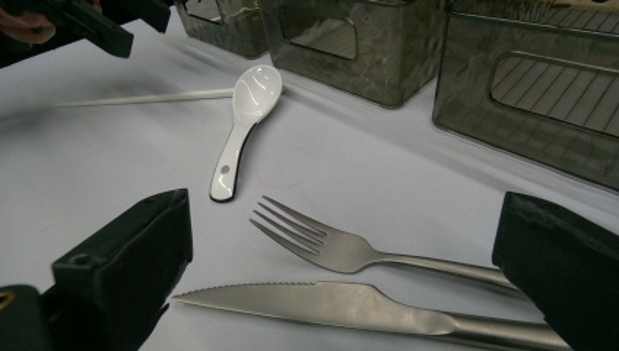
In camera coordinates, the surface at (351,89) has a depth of 259 millimetres.
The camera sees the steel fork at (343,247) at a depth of 163 millimetres.
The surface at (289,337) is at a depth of 137 millimetres.
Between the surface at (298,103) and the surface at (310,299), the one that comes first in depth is the surface at (310,299).
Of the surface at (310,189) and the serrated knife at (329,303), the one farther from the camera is the surface at (310,189).
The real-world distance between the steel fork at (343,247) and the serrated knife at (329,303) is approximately 29 millimetres.
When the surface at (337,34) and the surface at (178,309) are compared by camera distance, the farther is the surface at (337,34).
